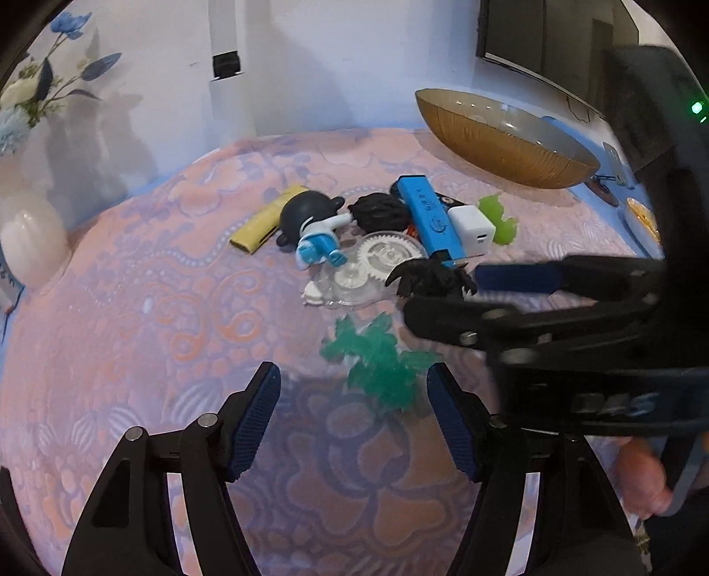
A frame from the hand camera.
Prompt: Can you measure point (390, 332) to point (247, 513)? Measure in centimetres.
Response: The distance is about 11.8 cm.

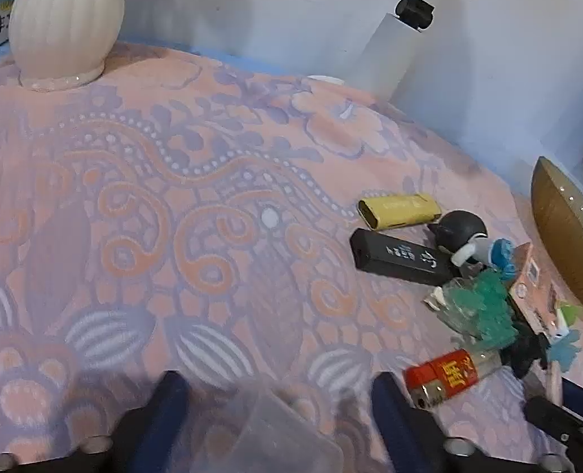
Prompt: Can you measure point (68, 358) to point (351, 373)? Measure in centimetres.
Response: The distance is about 12.0 cm.

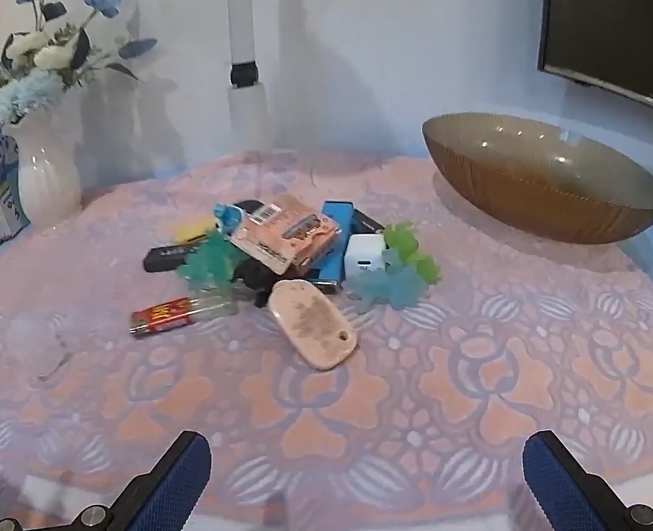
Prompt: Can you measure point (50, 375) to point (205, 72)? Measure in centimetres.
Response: The distance is about 44.1 cm.

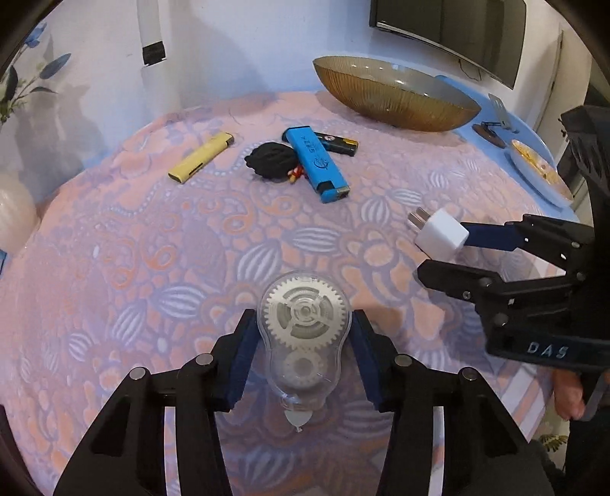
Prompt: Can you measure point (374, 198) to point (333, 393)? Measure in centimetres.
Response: The distance is about 14.8 cm.

